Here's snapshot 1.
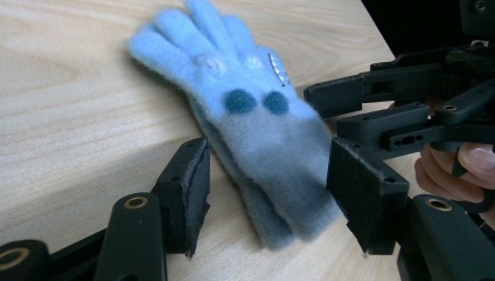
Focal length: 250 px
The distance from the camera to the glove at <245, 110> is 11.0 centimetres.
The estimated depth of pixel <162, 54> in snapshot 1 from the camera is 11.0 centimetres.
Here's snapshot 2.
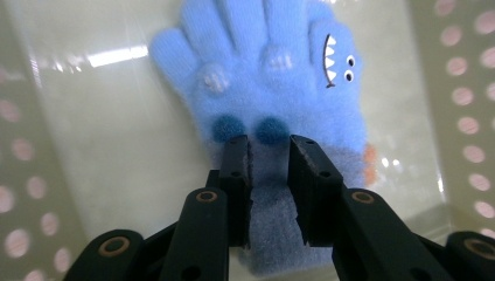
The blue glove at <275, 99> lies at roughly 9.5 centimetres from the camera.
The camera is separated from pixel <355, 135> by 9.7 centimetres.
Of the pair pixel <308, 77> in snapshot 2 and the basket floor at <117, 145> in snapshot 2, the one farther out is the basket floor at <117, 145> in snapshot 2.
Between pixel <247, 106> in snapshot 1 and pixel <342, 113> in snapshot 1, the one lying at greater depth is pixel <342, 113> in snapshot 1.
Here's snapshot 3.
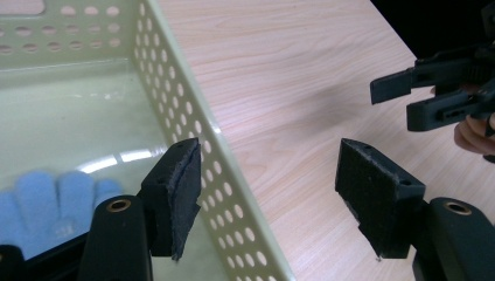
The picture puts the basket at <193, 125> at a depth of 17.5 centimetres.
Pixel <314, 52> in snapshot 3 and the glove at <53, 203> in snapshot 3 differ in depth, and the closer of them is the glove at <53, 203> in snapshot 3.
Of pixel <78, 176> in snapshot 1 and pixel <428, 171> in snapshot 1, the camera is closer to pixel <78, 176> in snapshot 1.
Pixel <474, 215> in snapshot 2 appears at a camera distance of 13.9 centimetres.
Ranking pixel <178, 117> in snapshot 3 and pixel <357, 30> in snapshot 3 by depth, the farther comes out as pixel <357, 30> in snapshot 3.
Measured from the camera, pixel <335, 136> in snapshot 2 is 9.7 centimetres away.
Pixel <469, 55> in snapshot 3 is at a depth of 23.1 centimetres.
